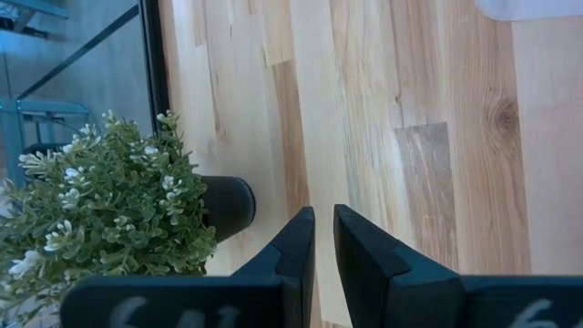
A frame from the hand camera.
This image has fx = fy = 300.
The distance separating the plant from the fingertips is 16.4 cm.
